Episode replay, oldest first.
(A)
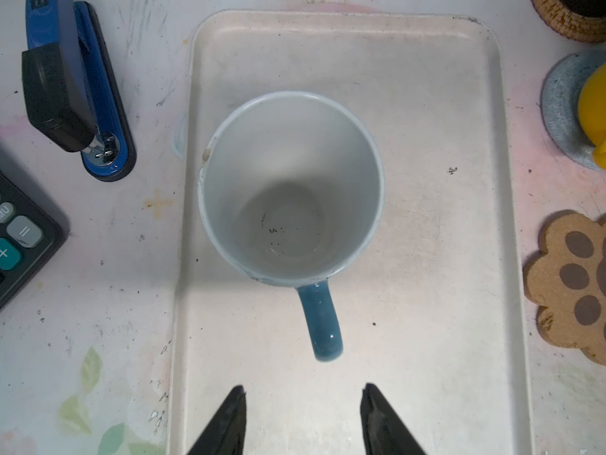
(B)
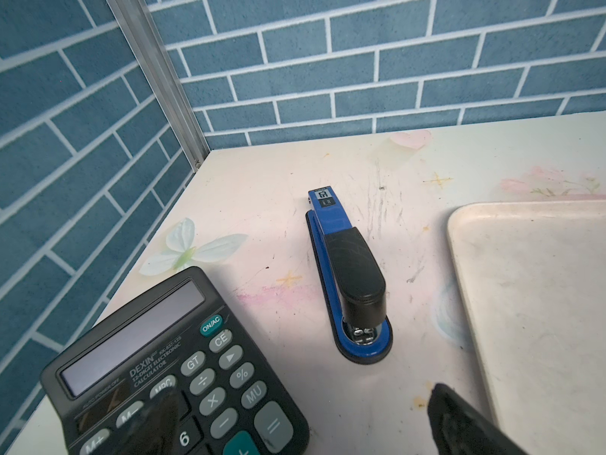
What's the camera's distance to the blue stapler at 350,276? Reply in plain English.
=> Depth: 153 millimetres.
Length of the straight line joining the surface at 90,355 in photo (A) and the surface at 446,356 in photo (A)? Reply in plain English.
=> About 286 millimetres.
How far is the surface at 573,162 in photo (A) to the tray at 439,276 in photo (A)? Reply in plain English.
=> roughly 159 millimetres
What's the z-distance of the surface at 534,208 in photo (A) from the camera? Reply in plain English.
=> Maybe 225 millimetres.
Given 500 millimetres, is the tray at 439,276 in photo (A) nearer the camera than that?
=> Yes
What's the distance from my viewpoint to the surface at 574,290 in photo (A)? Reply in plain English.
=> 207 millimetres, roughly.
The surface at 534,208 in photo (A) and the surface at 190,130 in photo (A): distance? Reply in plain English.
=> roughly 306 millimetres
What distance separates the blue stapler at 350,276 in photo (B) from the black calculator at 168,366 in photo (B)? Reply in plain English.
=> They're about 136 millimetres apart.
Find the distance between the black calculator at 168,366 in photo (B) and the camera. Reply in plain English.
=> 168 millimetres or so.
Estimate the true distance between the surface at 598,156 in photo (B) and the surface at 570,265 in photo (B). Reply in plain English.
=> About 165 millimetres apart.
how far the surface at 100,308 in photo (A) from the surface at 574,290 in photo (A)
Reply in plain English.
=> That's roughly 389 millimetres.
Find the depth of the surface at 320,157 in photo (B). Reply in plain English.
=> 369 millimetres from the camera.
